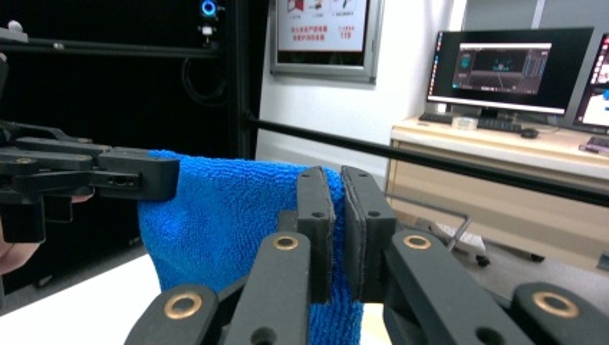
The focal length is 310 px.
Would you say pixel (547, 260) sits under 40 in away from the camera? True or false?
False.
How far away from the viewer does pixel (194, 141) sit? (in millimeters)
1586
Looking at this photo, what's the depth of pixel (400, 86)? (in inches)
57.1
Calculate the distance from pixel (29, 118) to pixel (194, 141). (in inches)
25.7
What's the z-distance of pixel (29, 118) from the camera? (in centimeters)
105.5
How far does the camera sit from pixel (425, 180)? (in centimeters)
142.5
